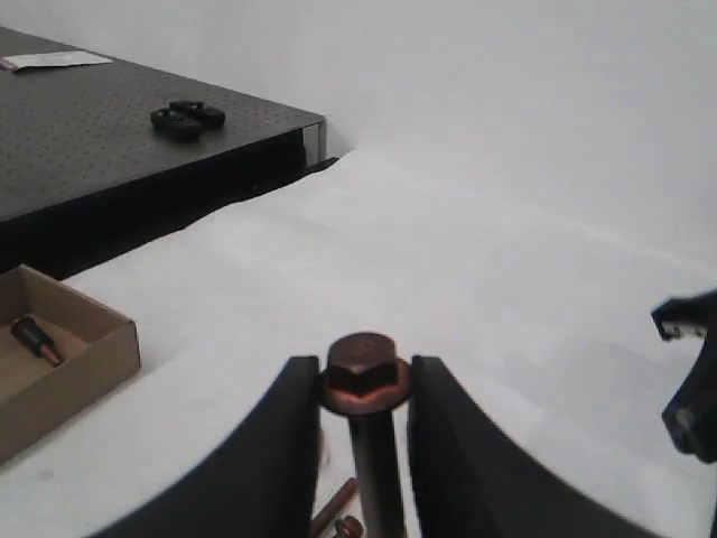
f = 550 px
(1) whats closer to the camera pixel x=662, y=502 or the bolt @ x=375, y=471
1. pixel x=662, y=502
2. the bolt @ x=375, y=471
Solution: 2. the bolt @ x=375, y=471
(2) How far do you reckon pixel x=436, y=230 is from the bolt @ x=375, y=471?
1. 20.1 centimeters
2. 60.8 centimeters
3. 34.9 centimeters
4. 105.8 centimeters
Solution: 2. 60.8 centimeters
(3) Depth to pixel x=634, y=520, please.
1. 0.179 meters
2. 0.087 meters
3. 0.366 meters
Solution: 3. 0.366 meters
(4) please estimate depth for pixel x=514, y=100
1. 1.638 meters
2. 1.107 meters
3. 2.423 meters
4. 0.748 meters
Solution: 4. 0.748 meters
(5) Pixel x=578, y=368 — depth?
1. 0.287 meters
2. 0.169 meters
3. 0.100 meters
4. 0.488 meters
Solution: 4. 0.488 meters
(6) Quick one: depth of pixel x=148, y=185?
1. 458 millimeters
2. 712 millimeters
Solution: 2. 712 millimeters
